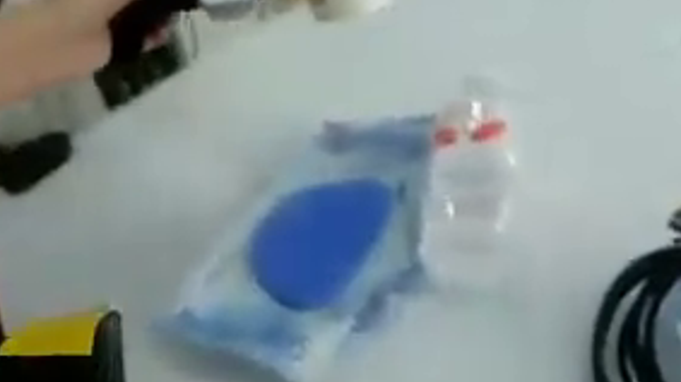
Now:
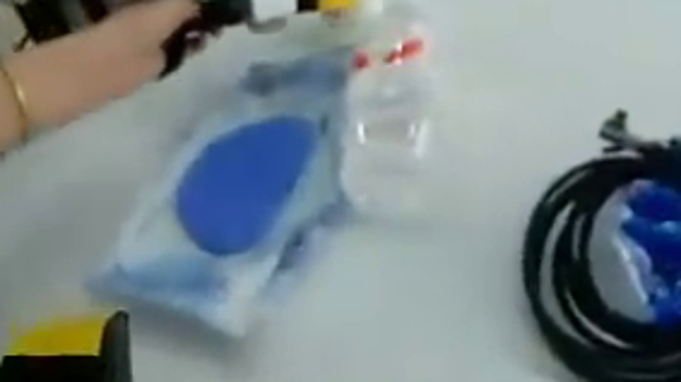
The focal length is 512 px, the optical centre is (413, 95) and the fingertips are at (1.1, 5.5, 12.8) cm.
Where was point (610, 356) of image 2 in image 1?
out of view
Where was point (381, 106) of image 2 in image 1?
[467, 184]
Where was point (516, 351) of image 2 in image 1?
out of view
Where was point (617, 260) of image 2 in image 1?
[679, 343]
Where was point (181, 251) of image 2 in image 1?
[254, 301]
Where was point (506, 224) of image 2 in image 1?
[577, 304]
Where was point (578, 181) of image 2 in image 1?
[647, 268]
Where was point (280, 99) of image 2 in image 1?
[356, 161]
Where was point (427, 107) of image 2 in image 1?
[508, 188]
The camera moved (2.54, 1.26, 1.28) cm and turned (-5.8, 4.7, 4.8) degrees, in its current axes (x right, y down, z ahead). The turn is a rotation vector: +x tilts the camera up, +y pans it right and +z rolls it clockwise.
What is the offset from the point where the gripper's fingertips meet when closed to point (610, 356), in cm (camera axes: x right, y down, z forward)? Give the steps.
Match in image 1: out of view, so can't triangulate
Estimated depth ≈ 16.8 cm
Right of the camera ≈ 7.6 cm
Down from the camera ≈ 10.1 cm
From the fingertips = (right, down, depth) - fingertips = (7.6, 10.1, 16.8) - (1.1, 5.5, 12.8) = (6.5, 4.6, 4.0) cm
Between the fingers? no
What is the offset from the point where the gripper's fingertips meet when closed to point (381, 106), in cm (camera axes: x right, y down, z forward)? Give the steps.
Match in image 1: (467, 184)
Lens distortion: small
Without the rotation = (467, 184) rotated by (5.8, -4.7, -4.8) degrees = (429, 128)
Shift in x = 429 - 381 = 48 px
Pixels from centre = 429 - 413 = 16 px
Depth = (focal length · move right - pixels from centre · move ahead) / shift = (512 · 2.54 - 16 · 1.28) / 48 = (1300.48 - 20.48) / 48 = 1280 / 48 = 26.7 cm
Right of the camera = (x - centre x) · depth / focal length = (381 - 413) · 26.7 / 512 = -1.7 cm
Down from the camera = (y - centre y) · depth / focal length = (106 - 95) · 26.7 / 512 = 0.6 cm
From the fingertips = (right, down, depth) - fingertips = (-1.7, 0.6, 26.7) - (1.1, 5.5, 12.8) = (-2.8, -4.9, 13.9) cm
Between the fingers? no
